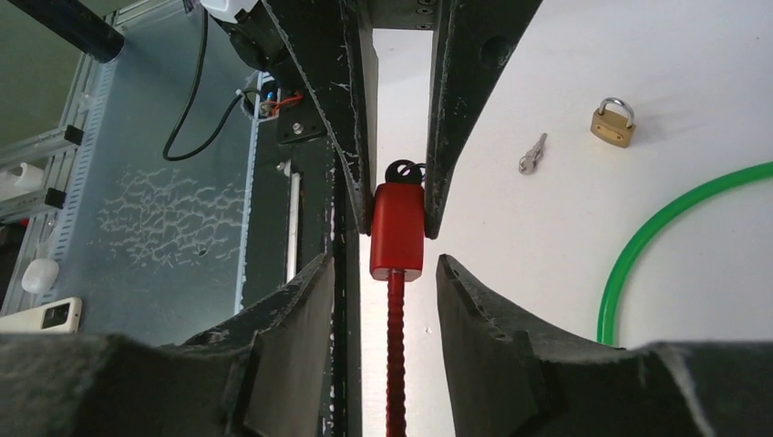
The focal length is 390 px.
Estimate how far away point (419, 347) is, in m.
0.372
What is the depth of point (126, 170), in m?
0.616
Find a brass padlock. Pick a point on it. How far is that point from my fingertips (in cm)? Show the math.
Where the fingertips would meet: pixel (385, 263), depth ≈ 14.9 cm
Brass padlock: pixel (613, 127), depth ≈ 35.0 cm
Ahead = object depth - fingertip depth = 35.0 - 14.9 = 20.1 cm
Right of the fingertips ≈ 20.2 cm
Down from the fingertips ≈ -9.9 cm
Distance = sqrt(ahead^2 + right^2 + down^2) = sqrt(20.1^2 + 20.2^2 + (-9.9)^2) = 30.2 cm
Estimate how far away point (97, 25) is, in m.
0.709
